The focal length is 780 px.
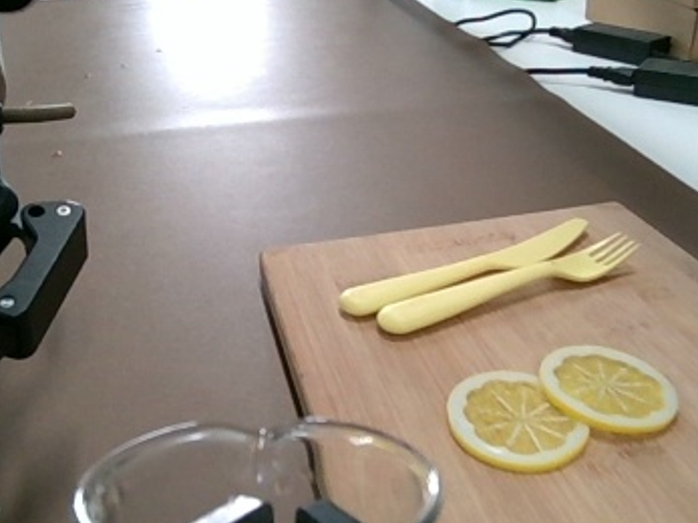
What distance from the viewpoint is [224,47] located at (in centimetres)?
98.1

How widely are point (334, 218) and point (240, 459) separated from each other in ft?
1.287

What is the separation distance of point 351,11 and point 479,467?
0.976 meters

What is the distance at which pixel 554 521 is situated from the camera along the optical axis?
278 mm

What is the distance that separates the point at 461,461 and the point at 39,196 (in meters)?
0.415

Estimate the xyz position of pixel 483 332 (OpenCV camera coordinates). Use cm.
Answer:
(6.5, 3.4, 38.1)

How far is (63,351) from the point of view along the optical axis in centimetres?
41.0

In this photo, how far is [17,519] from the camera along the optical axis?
12.18 inches

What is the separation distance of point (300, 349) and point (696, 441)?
17.6cm

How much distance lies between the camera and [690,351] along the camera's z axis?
1.195ft

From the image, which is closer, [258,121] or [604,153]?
[604,153]

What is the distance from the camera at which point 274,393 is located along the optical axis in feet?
1.228

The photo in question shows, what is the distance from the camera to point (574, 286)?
416mm

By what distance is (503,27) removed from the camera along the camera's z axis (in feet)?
3.428

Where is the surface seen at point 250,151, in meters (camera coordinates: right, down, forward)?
(-0.083, -0.093, 0.655)

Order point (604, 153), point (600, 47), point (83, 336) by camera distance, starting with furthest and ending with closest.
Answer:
point (600, 47) → point (604, 153) → point (83, 336)

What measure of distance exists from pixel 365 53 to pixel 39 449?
692 mm

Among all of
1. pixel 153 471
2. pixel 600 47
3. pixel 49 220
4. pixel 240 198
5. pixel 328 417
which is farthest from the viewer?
pixel 600 47

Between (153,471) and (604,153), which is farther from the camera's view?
(604,153)

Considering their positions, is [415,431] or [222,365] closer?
[415,431]

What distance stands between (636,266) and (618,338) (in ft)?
0.248

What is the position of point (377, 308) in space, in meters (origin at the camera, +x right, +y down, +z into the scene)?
(0.014, 0.023, 0.393)

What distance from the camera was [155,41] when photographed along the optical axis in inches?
40.42
